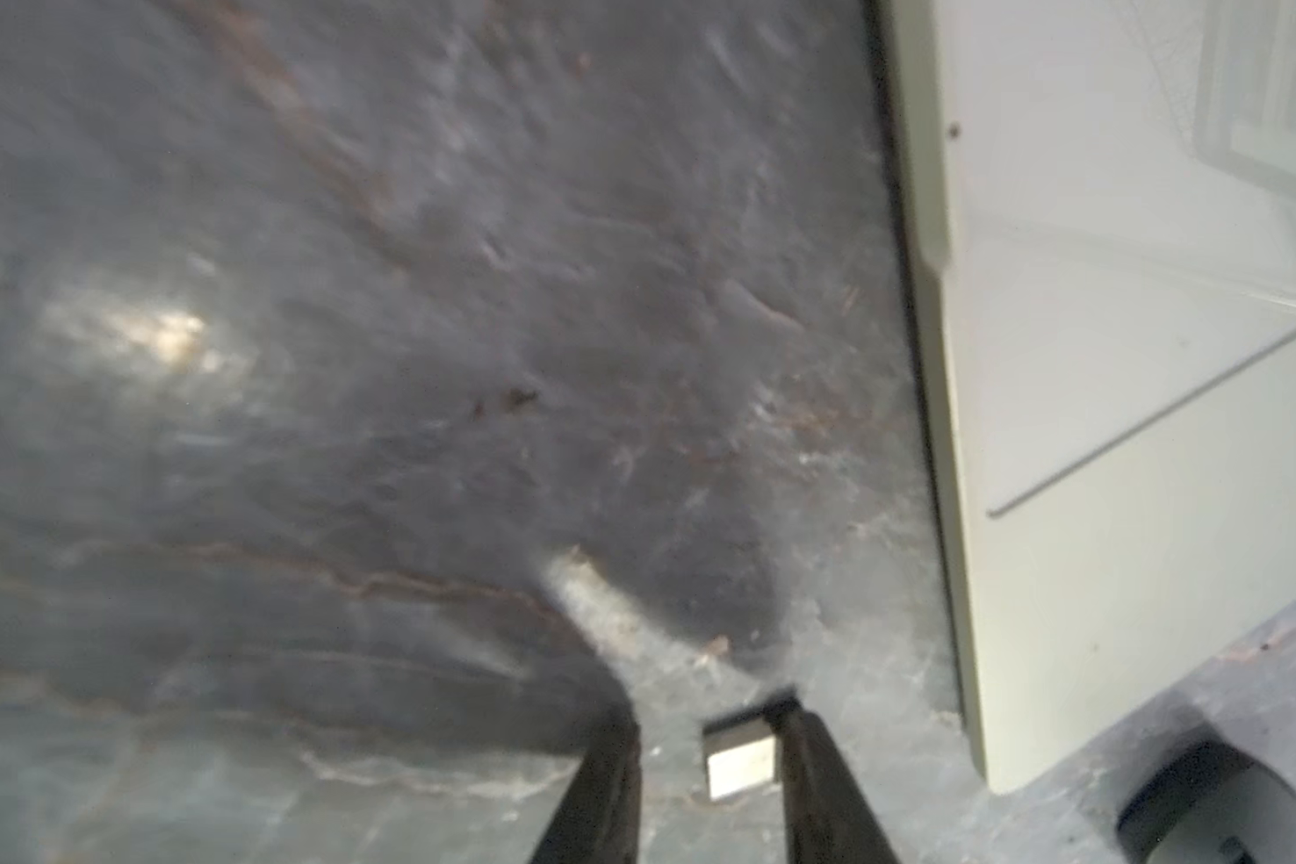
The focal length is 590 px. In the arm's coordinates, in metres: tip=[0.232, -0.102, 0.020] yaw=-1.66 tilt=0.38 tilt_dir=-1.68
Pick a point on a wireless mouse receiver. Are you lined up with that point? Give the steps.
Wireless mouse receiver: pixel (742, 763)
Going straight down, the gripper lands at: (684, 712)
Offset right in the image ≈ 0.010 m
Offset up in the image ≈ -0.016 m
Image right, in the arm's axes = (cos(yaw), sin(yaw)) = (cos(-1.66), sin(-1.66)) = (-0.089, -0.996)
Image up, in the arm's axes = (-sin(yaw), cos(yaw)) = (0.996, -0.089)
Move = offset right · image right + offset up · image up = 0.010 · (-0.089, -0.996) + (-0.016) · (0.996, -0.089) = (-0.017, -0.009) m
Goal = tip + move = (0.232, -0.102) + (-0.017, -0.009) = (0.215, -0.111) m
Distance to move = √((-0.017)² + (-0.009)²) = 0.019 m
Lined up (within 0.02 m)? 0.019 < 0.02, so yes
